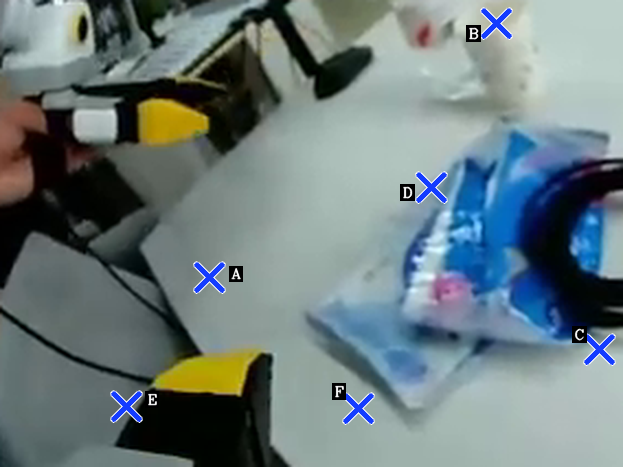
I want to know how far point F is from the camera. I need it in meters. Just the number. 0.268
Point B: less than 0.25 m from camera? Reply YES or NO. NO.
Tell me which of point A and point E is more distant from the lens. point A
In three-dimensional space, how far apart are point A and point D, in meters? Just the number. 0.239
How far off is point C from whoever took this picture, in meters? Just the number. 0.200
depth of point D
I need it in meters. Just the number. 0.350
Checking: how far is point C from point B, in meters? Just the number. 0.289
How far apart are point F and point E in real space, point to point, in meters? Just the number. 0.194
